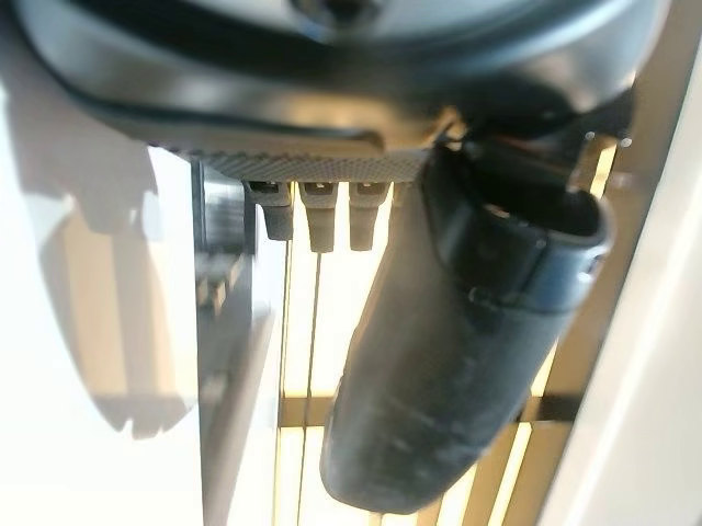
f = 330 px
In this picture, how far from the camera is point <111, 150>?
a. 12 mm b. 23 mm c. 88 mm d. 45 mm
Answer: c.
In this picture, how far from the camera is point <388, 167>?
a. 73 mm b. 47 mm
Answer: a.
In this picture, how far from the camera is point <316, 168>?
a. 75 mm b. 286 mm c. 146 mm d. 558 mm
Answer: a.
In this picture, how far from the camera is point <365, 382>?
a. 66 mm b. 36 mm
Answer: a.
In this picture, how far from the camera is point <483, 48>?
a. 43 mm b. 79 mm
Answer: a.
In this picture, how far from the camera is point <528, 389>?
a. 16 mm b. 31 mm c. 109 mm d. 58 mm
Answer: d.
